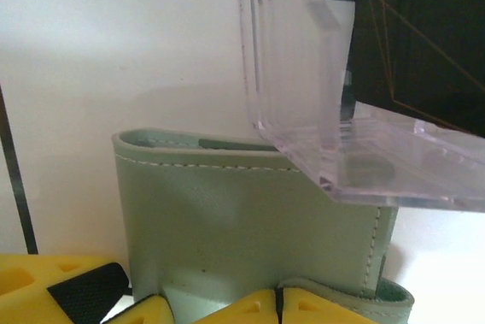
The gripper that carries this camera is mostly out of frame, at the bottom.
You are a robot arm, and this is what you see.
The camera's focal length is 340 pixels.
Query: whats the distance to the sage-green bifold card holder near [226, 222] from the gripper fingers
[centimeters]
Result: About 3 centimeters from the sage-green bifold card holder near [226, 222].
